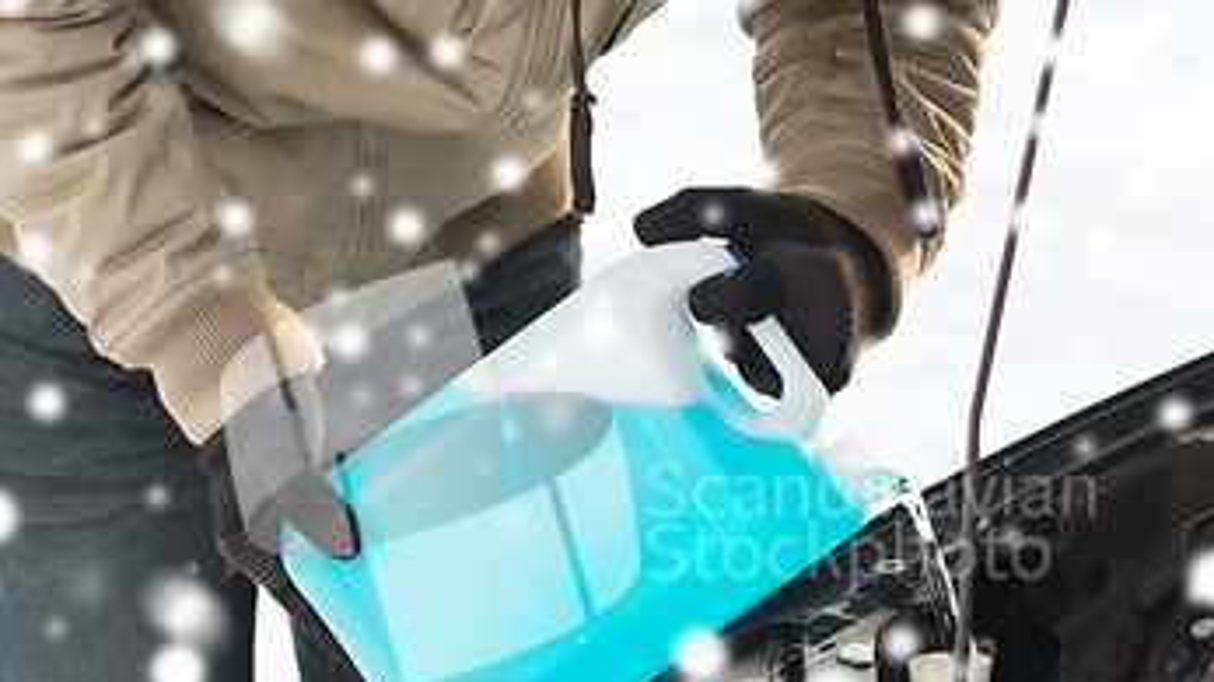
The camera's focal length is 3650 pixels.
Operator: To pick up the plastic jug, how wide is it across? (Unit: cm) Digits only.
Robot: 19
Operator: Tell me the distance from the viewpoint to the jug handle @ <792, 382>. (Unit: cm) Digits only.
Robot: 196
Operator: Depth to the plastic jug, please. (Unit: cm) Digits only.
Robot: 193
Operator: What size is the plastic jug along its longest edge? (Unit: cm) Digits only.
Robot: 29
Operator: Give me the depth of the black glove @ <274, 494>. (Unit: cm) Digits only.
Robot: 198
